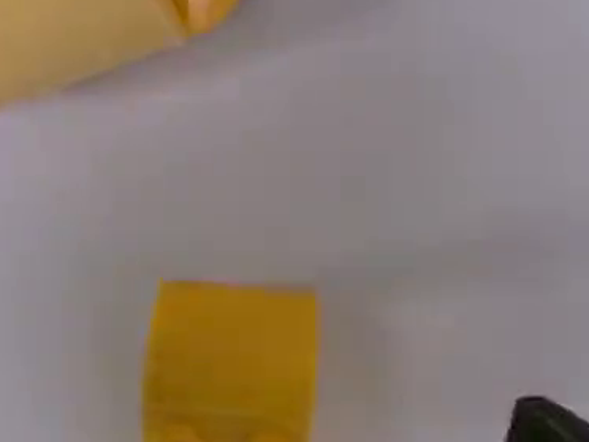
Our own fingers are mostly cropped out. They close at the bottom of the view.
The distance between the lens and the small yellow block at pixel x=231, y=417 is eleven centimetres.
